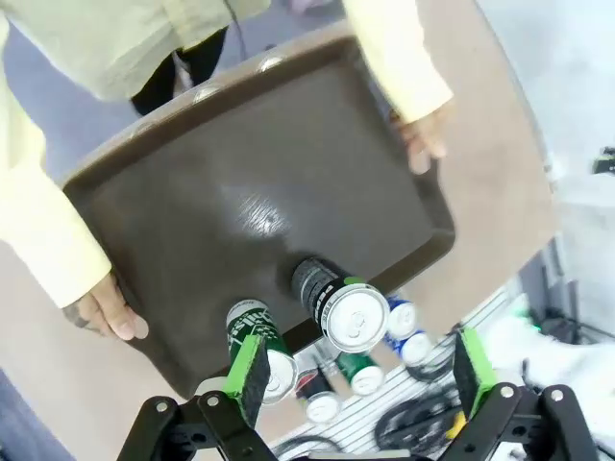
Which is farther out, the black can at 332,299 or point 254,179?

point 254,179

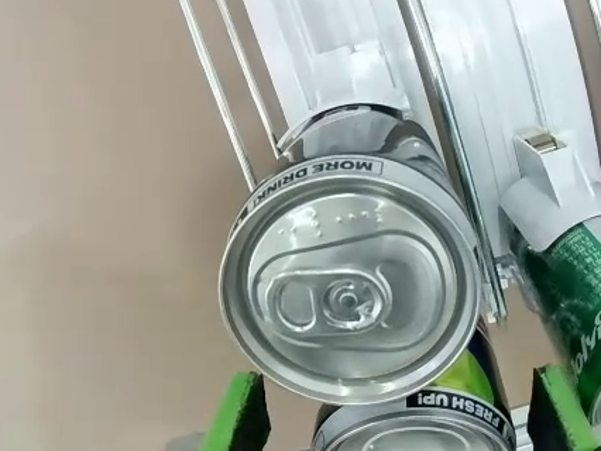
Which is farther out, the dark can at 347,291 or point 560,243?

point 560,243

